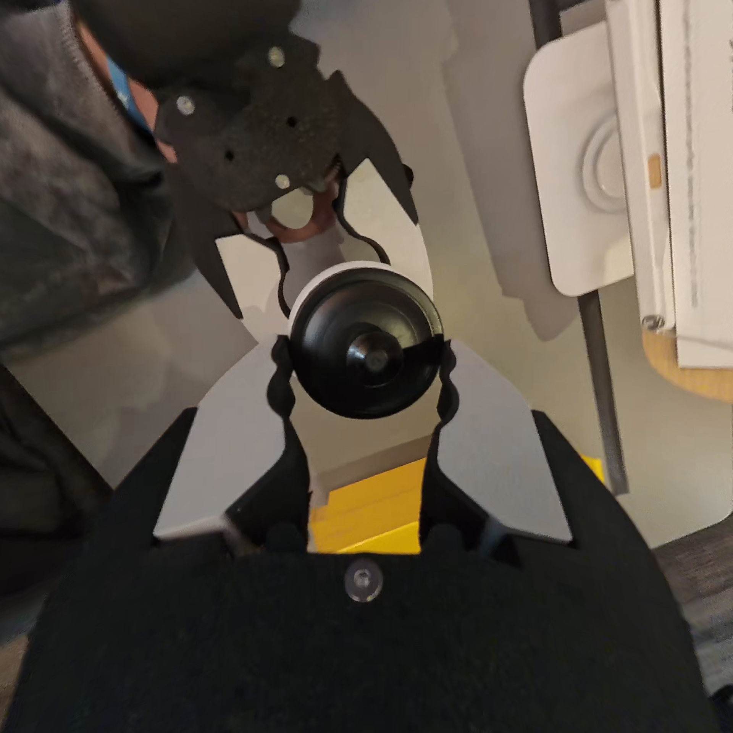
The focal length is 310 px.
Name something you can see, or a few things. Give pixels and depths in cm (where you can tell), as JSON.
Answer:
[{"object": "bottle", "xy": [313, 289]}, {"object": "lid", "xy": [365, 345], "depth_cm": 11.7}]

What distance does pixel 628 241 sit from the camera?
0.33 m

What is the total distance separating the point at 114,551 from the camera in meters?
0.06

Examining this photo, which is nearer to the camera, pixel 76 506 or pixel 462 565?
pixel 462 565

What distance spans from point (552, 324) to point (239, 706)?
398mm

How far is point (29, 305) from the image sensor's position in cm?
24.6

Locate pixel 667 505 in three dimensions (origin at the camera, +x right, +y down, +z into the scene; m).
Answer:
(0.446, 0.206, 0.456)

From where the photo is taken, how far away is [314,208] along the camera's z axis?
0.19 metres

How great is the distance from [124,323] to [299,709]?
0.36 meters

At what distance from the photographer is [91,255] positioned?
0.748ft

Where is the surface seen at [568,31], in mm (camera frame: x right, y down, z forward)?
(175, -291, 267)

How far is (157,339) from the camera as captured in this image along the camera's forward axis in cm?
31.3

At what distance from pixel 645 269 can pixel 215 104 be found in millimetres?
260

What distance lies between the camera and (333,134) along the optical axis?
0.445 ft

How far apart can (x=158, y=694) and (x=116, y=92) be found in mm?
243

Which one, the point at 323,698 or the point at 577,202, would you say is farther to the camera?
the point at 577,202

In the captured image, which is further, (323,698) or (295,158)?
(295,158)

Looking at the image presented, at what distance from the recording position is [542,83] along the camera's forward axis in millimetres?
274
